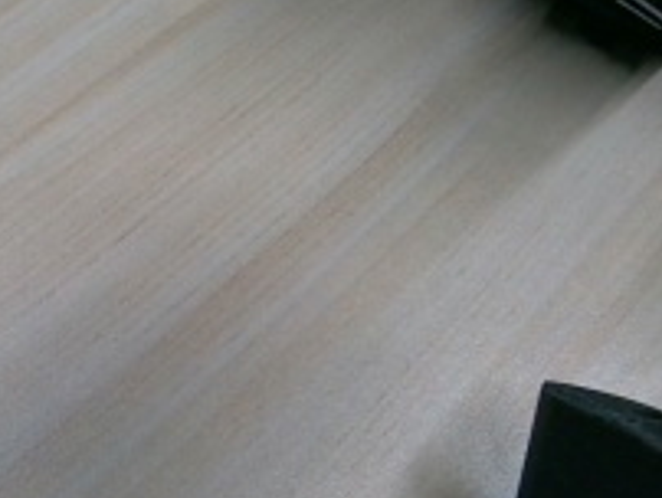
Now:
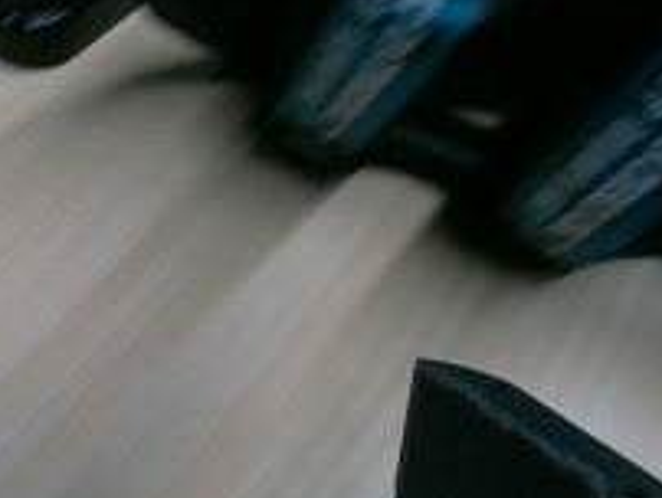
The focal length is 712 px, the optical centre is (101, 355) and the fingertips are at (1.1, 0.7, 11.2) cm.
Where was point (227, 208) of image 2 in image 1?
[521, 82]
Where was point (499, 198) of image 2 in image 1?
out of view
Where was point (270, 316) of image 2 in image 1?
[578, 211]
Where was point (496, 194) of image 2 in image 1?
out of view
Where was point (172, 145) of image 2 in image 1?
[450, 6]
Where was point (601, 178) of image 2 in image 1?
out of view
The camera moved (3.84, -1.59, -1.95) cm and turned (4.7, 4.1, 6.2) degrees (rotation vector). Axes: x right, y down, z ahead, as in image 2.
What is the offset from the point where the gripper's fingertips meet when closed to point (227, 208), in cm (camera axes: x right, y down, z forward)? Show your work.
In image 1: (521, 82)
Lens distortion: small
Corrected for the turn = (521, 82) rotated by (-4.7, -4.1, -6.2) degrees = (418, 118)
Parallax in x = 418 − 227 = 191 px
Pixels from centre = 418 − 101 = 317 px
Depth = (focal length × move right − pixels from centre × move ahead) ÷ parallax = (712 × 3.84 − 317 × (-1.95)) ÷ 191 = (2734.08 − (-618.15)) ÷ 191 = 3352.23 ÷ 191 = 17.6 cm
Right of the camera = (x − centre x) × depth ÷ focal length = (227 − 101) × 17.6 ÷ 712 = 3.1 cm
Down from the camera = (y − centre y) × depth ÷ focal length = (208 − 355) × 17.6 ÷ 712 = -3.6 cm
Offset = (right, down, depth) − fingertips = (3.1, -3.6, 17.6) − (1.1, 0.7, 11.2) = (2.0, -4.3, 6.4) cm
Is that point where the fingertips would close? no
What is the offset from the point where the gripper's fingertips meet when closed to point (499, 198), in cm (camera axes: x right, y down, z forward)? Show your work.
In image 1: out of view, so can't triangulate
Depth by eye ≈ 16.0 cm
Right of the camera = (x − centre x) × depth ÷ focal length = (499 − 101) × 16.0 ÷ 712 = 8.9 cm
Down from the camera = (y − centre y) × depth ÷ focal length = (198 − 355) × 16.0 ÷ 712 = -3.5 cm
Offset = (right, down, depth) − fingertips = (8.9, -3.5, 16.0) − (1.1, 0.7, 11.2) = (7.8, -4.2, 4.8) cm
Is that point where the fingertips would close? no
